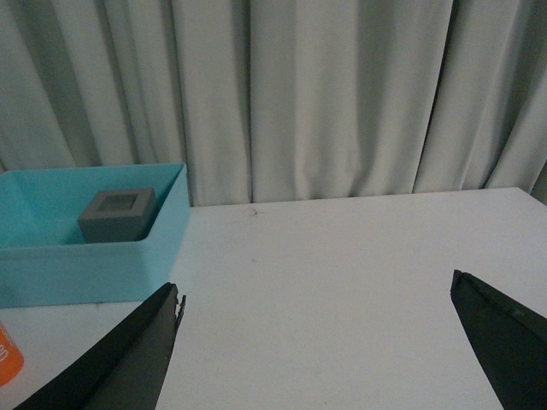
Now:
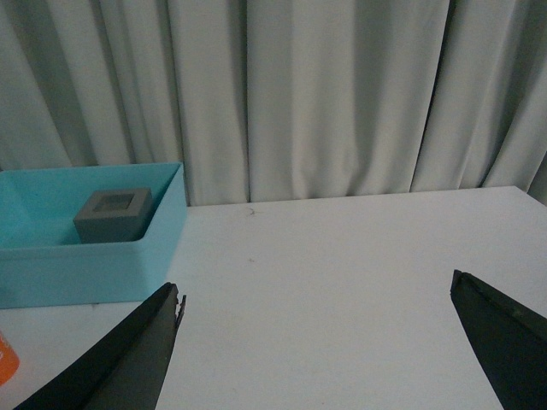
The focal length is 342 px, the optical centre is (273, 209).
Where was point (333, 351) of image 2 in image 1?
[336, 351]
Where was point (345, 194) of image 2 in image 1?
[348, 195]
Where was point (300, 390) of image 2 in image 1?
[303, 390]
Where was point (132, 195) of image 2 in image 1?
[135, 195]
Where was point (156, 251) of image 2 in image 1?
[160, 251]
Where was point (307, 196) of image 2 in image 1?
[309, 196]
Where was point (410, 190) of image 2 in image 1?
[413, 191]
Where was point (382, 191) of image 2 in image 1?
[385, 192]
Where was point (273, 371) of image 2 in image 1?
[275, 371]
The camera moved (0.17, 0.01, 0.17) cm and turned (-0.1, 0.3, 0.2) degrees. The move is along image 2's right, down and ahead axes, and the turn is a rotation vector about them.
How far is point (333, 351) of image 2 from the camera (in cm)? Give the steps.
Match in image 1: (336, 351)
Lens distortion: small
Without the rotation = (336, 351) rotated by (0.1, -0.3, -0.2) degrees = (335, 350)
Shift in x = 335 - 333 = 2 px, too small to triangulate
Depth: about 38.4 cm
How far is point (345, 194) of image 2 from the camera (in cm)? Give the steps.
Match in image 1: (348, 195)
Lens distortion: small
Without the rotation = (348, 195) rotated by (0.1, -0.3, -0.2) degrees = (346, 194)
Shift in x = 346 - 345 = 1 px, too small to triangulate
Depth: about 69.1 cm
